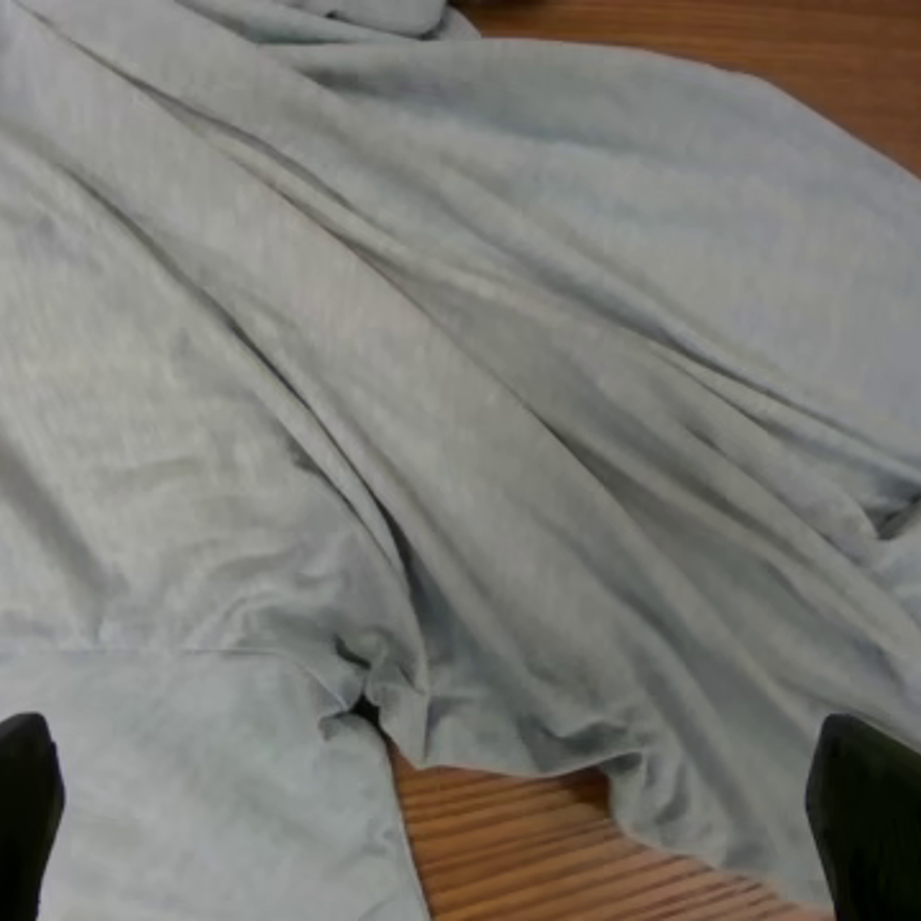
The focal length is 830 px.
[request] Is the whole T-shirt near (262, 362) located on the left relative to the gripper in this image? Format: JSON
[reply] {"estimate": true}
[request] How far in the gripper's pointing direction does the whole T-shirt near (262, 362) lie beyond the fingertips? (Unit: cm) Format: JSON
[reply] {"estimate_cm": 19}
